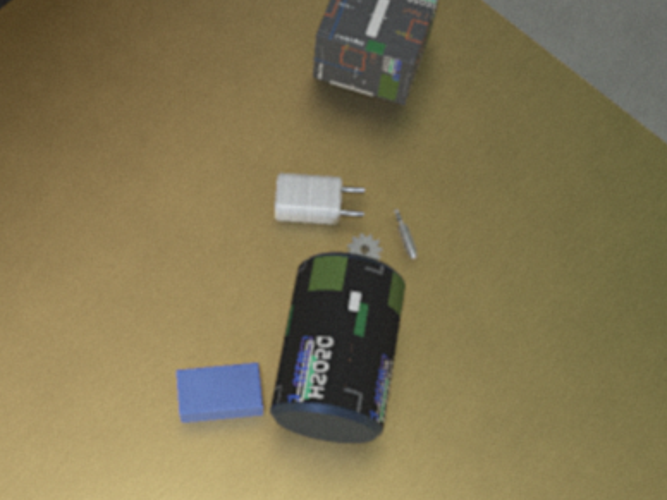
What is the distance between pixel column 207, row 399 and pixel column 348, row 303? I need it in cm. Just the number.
11.6
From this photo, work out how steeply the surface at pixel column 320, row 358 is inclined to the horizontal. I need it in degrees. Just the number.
17
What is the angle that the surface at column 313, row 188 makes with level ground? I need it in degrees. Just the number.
1
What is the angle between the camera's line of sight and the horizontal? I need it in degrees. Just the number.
66
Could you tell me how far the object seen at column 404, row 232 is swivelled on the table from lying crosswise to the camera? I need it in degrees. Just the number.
72
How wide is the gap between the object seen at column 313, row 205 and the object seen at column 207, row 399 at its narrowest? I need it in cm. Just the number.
11.4
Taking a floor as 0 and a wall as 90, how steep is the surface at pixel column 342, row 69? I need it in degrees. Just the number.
90
